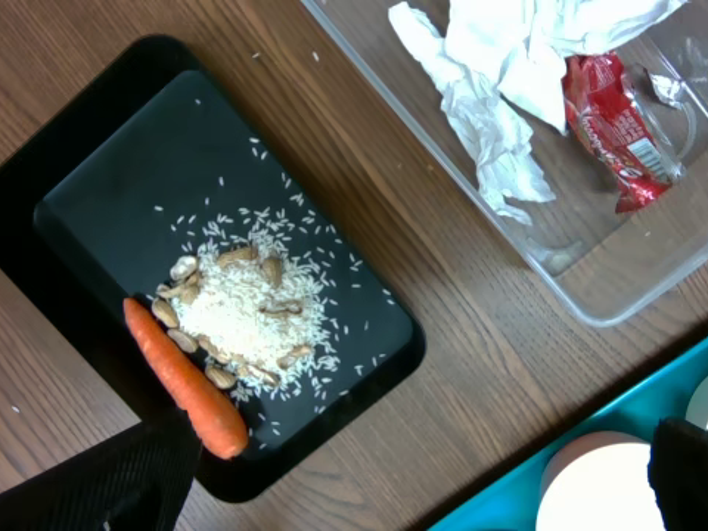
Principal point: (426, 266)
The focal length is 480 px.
Input: Describe the red wrapper's position with the gripper's fingertips as the reference point: three values x, y, z in cm, camera axes x right, y up, z backward.
Output: [11.7, 13.0, -21.4]
Input: The carrot's position minus the fingertip position, in camera axes x right, y up, z backward, units of cm: what is it?
Output: [-14.1, -7.5, -23.1]
